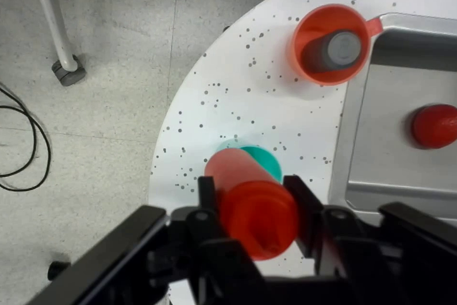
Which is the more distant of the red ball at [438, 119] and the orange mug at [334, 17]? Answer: The red ball
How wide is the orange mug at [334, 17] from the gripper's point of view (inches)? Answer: Roughly 2.2 in
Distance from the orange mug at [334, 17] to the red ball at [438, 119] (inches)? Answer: Roughly 7.1 in
